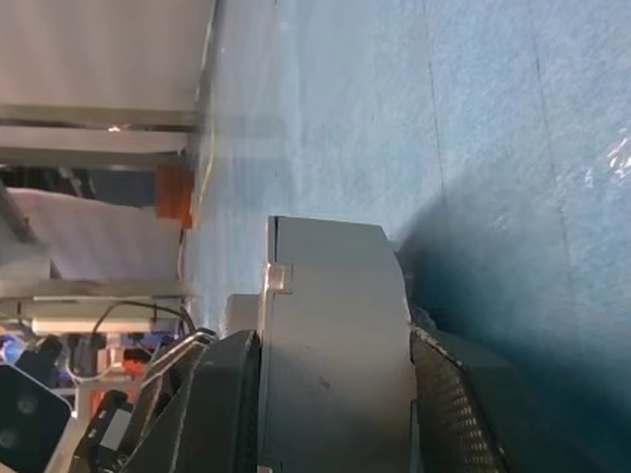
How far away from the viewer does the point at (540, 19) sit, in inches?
around 4.3 in
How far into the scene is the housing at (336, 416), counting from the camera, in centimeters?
around 8.9 cm
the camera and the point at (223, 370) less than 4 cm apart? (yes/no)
no
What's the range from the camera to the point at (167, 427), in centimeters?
around 6.9 cm
